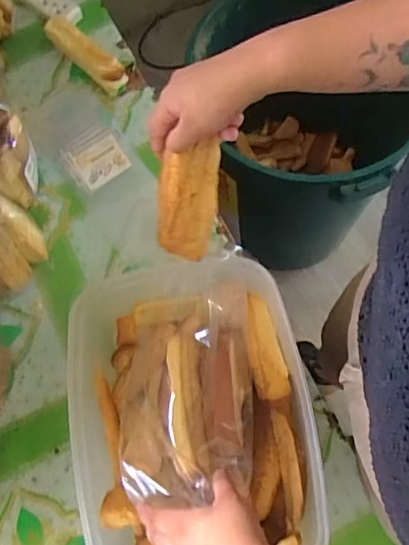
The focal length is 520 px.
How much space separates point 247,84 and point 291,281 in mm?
954

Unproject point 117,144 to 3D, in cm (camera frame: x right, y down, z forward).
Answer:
(-12.5, -18.4, 75.7)

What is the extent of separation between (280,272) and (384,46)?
0.970 metres

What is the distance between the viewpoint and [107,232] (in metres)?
0.736

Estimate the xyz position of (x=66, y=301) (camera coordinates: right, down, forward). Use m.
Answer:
(-0.188, 0.040, 0.709)

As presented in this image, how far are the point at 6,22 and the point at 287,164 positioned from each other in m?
0.688

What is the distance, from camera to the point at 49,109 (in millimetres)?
794

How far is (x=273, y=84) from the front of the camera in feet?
1.297

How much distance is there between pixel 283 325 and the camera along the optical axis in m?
0.595

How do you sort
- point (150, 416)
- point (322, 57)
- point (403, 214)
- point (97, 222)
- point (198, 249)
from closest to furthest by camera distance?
point (403, 214) → point (322, 57) → point (198, 249) → point (150, 416) → point (97, 222)

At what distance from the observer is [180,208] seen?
1.604ft

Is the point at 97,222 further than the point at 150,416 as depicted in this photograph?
Yes

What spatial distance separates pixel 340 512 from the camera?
0.603 meters

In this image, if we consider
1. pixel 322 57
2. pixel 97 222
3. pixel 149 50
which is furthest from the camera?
pixel 149 50

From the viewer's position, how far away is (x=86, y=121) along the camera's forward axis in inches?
30.31

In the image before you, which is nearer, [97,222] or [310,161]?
[97,222]

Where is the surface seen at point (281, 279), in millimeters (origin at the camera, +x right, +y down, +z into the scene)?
(197, 19, 1321)

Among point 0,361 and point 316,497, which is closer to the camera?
point 316,497

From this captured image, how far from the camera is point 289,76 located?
0.390m

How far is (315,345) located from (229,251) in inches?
22.67

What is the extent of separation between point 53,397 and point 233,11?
816mm

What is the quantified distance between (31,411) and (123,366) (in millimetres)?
134

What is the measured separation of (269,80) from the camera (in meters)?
0.393
